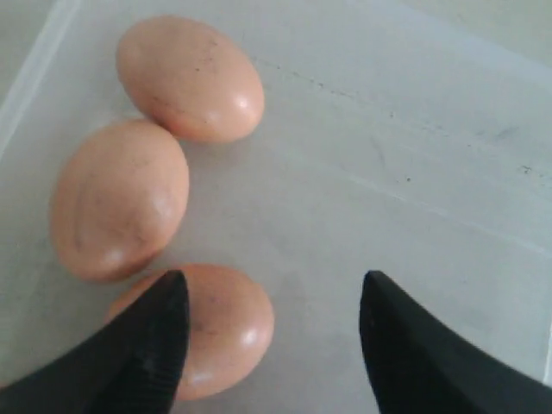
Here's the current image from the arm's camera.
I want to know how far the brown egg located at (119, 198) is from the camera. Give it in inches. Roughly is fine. In this image, the depth of the brown egg located at (119, 198) is roughly 5 inches.
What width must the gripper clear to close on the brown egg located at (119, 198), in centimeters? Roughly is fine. To grasp the brown egg located at (119, 198), the gripper must open about 4 centimeters.
